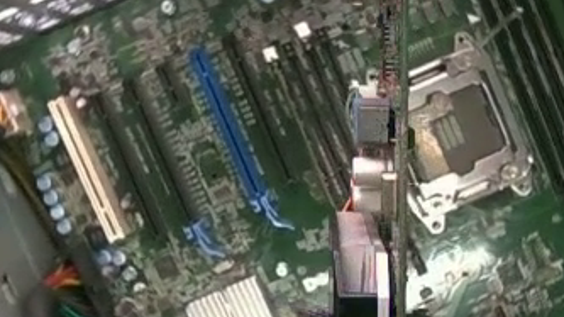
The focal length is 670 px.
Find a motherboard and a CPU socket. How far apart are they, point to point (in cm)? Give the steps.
Motherboard: at (187, 119), depth ≈ 38.4 cm
CPU socket: at (473, 153), depth ≈ 38.9 cm
Gap in the image plane ≈ 16.7 cm
Depth gap = 38.9 - 38.4 = 0.5 cm
Total distance = sqrt(gap in the image plane^2 + depth gap^2) = sqrt(16.7^2 + 0.5^2) = 16.7 cm
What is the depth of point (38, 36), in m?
0.380
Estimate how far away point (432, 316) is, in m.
0.395
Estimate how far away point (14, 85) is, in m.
0.381
